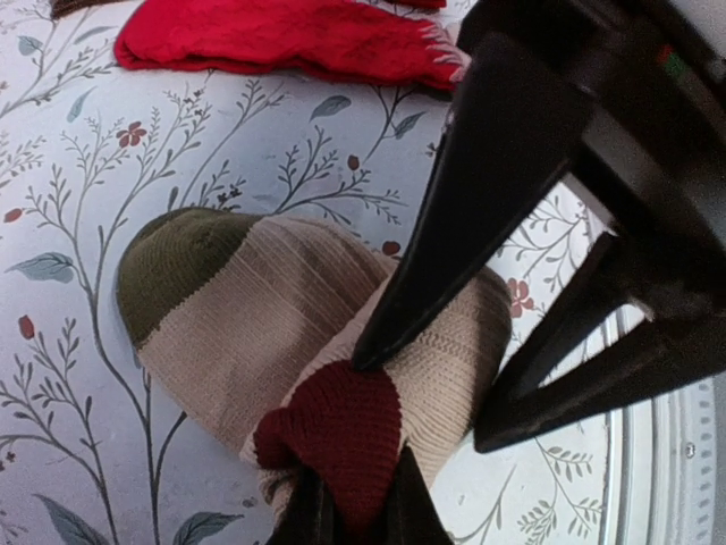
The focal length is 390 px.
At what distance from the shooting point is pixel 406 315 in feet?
0.257

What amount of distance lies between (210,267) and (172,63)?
12.2cm

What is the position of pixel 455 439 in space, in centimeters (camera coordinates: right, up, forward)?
(2.5, -4.6, 9.3)

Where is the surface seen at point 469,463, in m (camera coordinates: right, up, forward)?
(0.041, -0.073, 0.128)

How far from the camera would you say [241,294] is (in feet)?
0.353

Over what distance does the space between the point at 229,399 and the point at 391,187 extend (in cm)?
10.9

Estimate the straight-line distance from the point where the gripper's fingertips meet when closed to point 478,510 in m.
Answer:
0.065

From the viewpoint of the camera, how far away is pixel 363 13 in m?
0.203

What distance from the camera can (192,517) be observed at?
9.7 centimetres

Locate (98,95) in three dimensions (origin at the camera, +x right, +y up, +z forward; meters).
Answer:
(-0.126, 0.082, 0.145)

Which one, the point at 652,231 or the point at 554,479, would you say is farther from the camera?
the point at 554,479

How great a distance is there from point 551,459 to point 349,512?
4.59 inches

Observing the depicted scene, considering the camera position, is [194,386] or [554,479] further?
[554,479]

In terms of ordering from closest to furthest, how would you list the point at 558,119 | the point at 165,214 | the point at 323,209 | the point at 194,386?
the point at 558,119
the point at 194,386
the point at 165,214
the point at 323,209

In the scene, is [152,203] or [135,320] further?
[152,203]

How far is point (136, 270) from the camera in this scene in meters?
0.108

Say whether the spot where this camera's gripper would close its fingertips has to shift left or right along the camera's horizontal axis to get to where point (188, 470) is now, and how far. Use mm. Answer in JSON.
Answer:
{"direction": "left", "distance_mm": 54}

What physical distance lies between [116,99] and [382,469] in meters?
0.186

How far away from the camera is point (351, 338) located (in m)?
0.097

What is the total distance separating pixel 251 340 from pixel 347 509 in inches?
2.27

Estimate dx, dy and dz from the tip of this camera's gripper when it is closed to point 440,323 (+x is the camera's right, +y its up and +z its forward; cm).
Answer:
(2.0, 3.8, 0.2)

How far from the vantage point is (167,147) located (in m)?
0.145

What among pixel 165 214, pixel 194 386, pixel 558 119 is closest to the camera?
pixel 558 119

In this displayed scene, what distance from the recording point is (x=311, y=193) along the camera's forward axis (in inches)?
6.08

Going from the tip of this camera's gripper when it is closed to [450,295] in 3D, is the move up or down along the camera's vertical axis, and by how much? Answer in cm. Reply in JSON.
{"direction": "up", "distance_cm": 4.6}

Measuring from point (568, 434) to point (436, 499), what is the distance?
2.76 inches

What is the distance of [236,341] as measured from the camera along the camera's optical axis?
10.7cm
